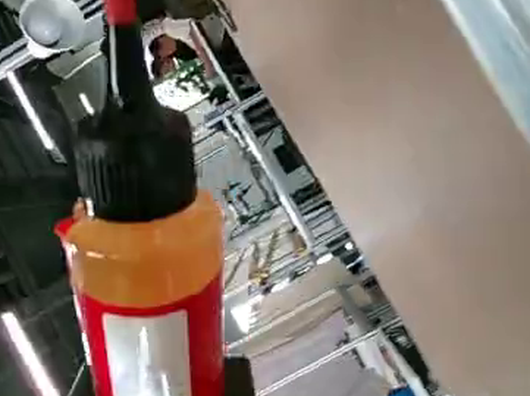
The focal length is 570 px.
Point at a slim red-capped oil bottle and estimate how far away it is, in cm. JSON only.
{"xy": [144, 247], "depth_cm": 10.3}
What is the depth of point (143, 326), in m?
0.108
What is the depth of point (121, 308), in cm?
10.6
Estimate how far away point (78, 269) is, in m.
0.109
